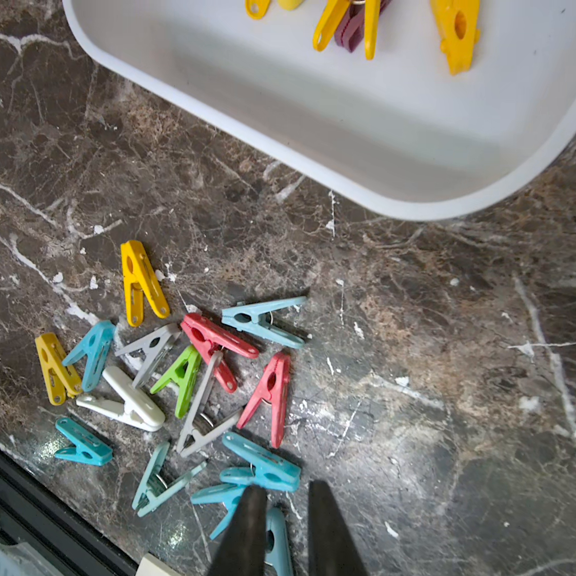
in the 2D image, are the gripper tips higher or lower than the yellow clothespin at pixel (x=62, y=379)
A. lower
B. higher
A
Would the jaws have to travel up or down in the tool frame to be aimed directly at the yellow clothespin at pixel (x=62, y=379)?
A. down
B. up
A
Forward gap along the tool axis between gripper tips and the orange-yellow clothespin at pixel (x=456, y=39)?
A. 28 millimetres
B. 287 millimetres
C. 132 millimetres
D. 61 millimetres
C
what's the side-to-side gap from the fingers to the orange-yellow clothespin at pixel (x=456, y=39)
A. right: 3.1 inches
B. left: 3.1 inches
A
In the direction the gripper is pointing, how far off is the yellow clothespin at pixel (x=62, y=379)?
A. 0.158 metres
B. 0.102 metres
A
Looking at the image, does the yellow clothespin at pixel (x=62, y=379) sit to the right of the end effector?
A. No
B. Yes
A
